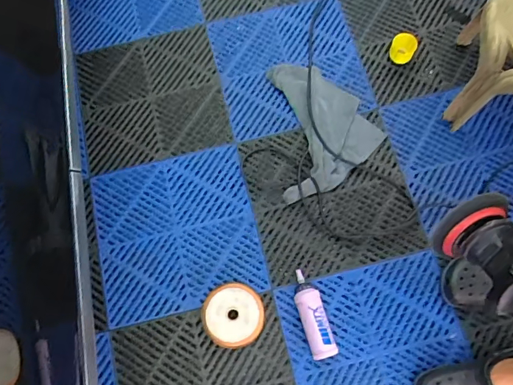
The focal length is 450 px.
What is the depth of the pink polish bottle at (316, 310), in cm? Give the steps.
Endpoints: (297, 268), (326, 358)
Real span: about 21.7 cm
Span in the image = sqrt((326 - 297)^2 + (358 - 268)^2) = 95 px
Distance = focal length * real span / span in the image = 450 * 21.7 / 95 = 102.8 cm
